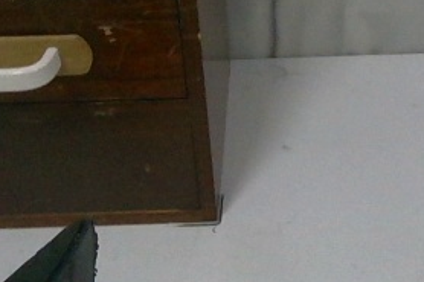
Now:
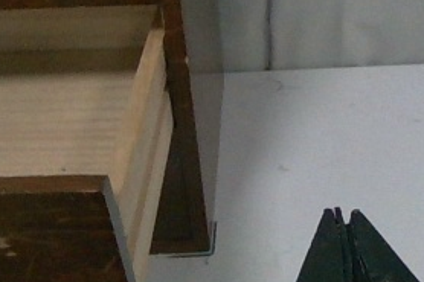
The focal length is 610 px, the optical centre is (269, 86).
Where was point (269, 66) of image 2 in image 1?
[274, 53]
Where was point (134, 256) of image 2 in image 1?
moved
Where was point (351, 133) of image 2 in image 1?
[352, 116]
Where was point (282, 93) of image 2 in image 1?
[286, 80]
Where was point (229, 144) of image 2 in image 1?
[235, 125]
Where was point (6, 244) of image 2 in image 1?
moved
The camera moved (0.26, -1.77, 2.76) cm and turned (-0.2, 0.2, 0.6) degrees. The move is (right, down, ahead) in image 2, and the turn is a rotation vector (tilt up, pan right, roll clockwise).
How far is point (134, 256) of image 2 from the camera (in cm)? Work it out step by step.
In image 1: it moved, so can't triangulate
Depth by eye ≈ 26.4 cm
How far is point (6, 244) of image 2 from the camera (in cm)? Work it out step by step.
In image 1: it moved, so can't triangulate
Depth by eye ≈ 23.3 cm
